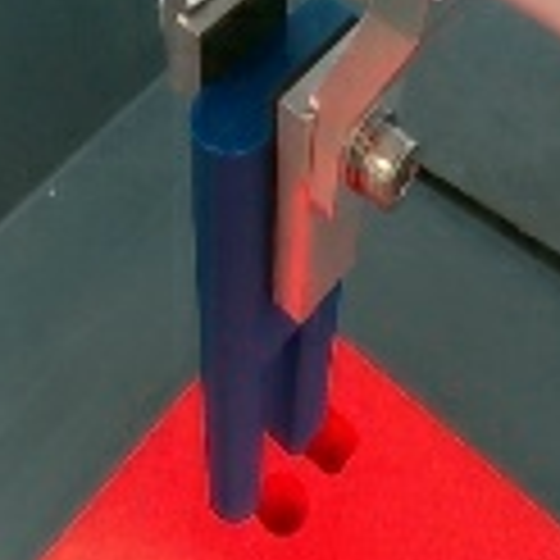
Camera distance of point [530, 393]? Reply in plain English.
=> It's 320 millimetres away.
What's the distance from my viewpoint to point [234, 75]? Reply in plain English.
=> Roughly 130 millimetres from the viewpoint.
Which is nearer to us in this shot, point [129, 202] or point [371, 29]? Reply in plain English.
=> point [371, 29]
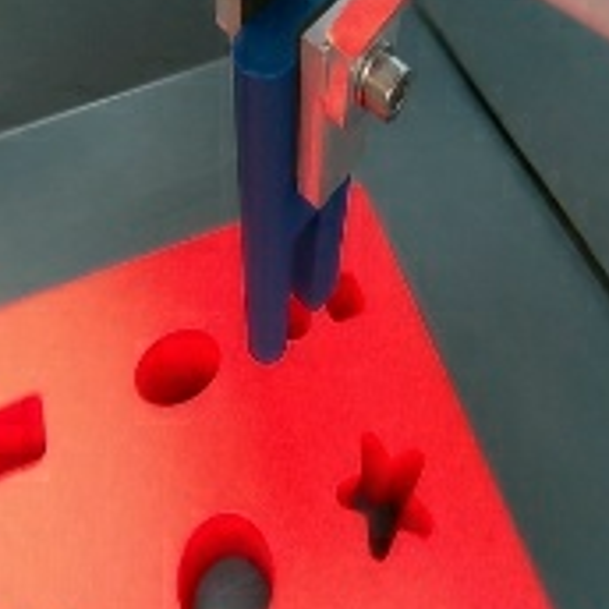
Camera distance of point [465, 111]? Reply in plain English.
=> It's 386 millimetres away.
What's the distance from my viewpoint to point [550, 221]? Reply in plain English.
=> Roughly 350 millimetres from the viewpoint.
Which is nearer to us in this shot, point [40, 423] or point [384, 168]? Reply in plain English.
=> point [40, 423]
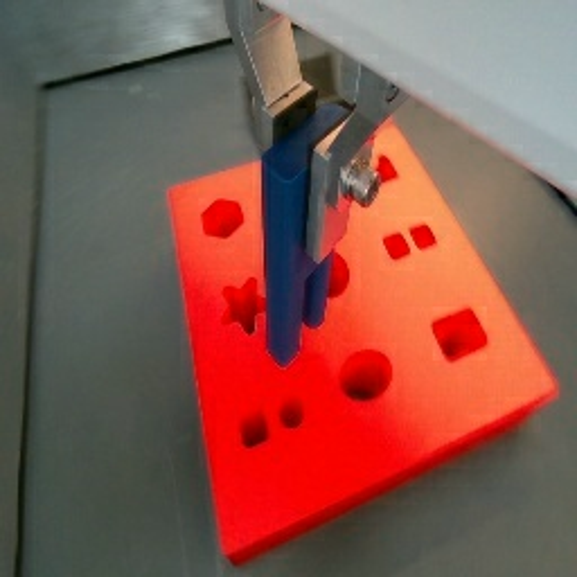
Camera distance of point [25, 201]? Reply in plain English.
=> It's 367 millimetres away.
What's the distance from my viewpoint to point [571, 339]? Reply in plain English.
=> Roughly 305 millimetres from the viewpoint.
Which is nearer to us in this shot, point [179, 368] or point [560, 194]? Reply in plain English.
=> point [179, 368]
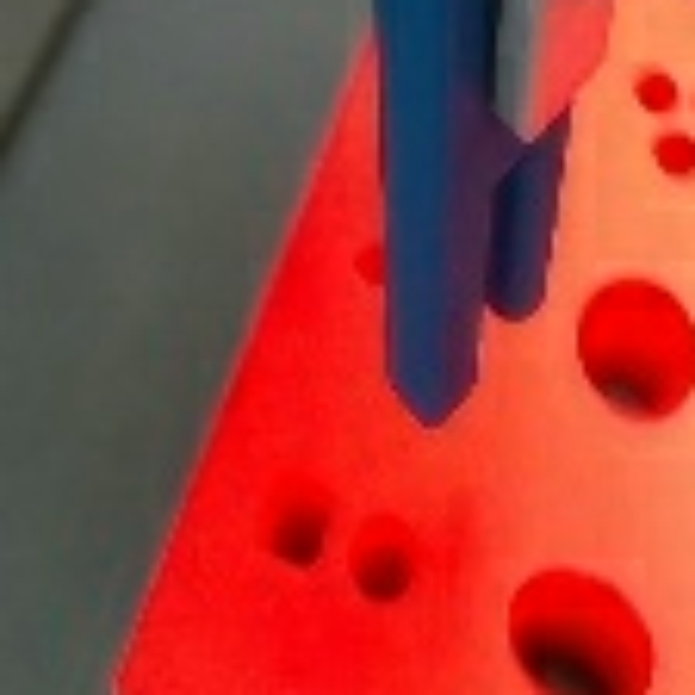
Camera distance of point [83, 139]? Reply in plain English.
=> It's 385 millimetres away.
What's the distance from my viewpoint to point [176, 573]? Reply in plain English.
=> Roughly 267 millimetres from the viewpoint.
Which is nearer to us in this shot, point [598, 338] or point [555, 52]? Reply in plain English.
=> point [555, 52]
